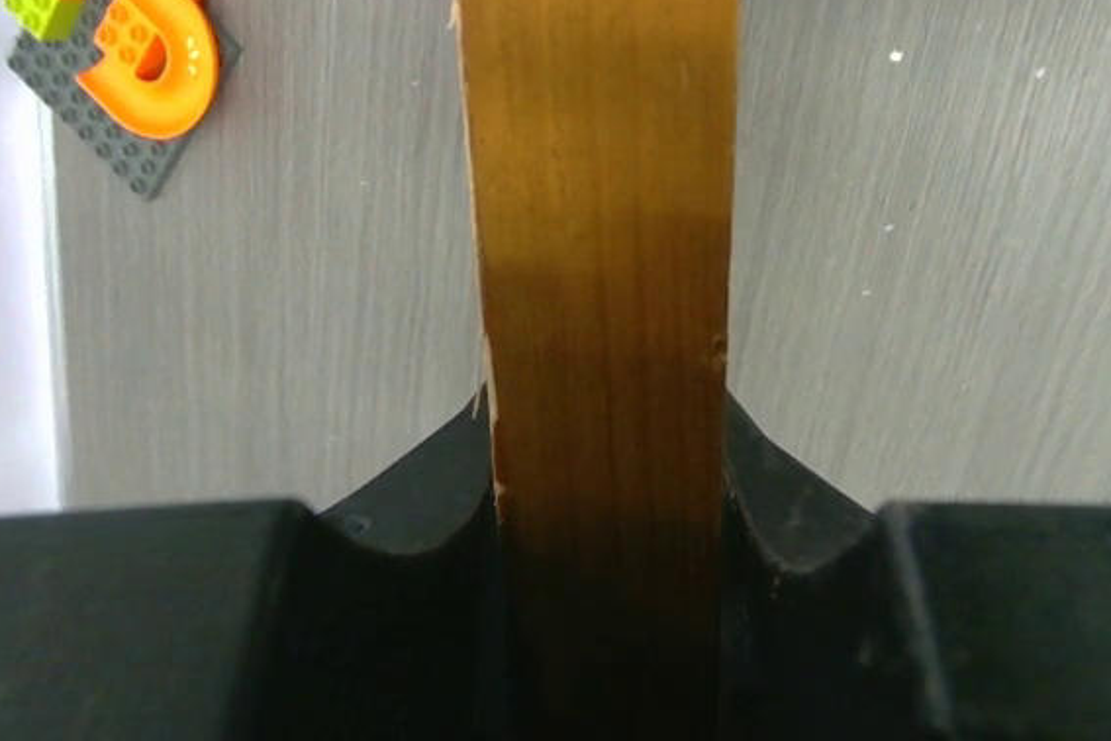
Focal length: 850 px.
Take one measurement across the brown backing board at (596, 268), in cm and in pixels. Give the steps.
Actual span ≈ 2.1 cm
Edges: (481, 268), (727, 268)
Span in the image = 727 - 481 = 246 px
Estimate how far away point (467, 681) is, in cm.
7.3
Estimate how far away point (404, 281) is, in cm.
50.4
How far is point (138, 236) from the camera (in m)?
0.556
